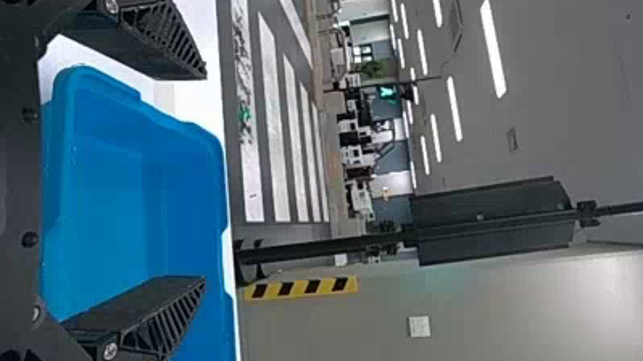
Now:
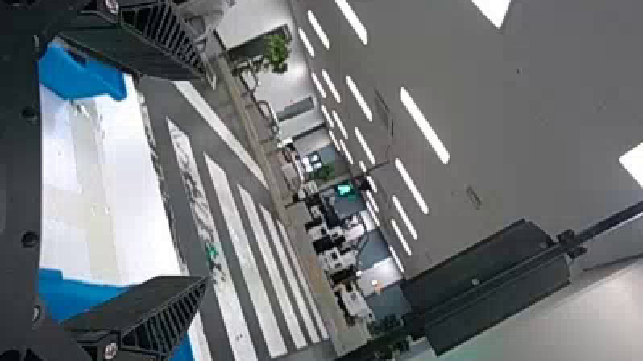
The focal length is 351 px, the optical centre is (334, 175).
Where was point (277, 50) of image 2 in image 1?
out of view
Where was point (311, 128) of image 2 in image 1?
[373, 16]
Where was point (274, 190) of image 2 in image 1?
[317, 72]
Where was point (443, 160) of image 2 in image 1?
[498, 93]
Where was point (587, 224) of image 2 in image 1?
[612, 201]
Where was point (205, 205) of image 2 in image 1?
[248, 67]
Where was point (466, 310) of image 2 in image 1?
[461, 238]
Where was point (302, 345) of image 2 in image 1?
[304, 220]
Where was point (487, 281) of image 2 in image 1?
[491, 220]
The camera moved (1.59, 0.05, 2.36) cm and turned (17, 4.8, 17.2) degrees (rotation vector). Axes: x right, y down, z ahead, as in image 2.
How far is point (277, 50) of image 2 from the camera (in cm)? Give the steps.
Same point in image 1: out of view, so can't triangulate
Estimated depth ~ 797.7 cm
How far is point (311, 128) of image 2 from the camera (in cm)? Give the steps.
Same point in image 1: (373, 16)
Lens distortion: small
Without the rotation = (373, 16) rotated by (-17, -4.8, -17.2) degrees = (312, 129)
Parallax in x = 312 - 311 = 1 px, too small to triangulate
Estimated depth ~ 844.8 cm
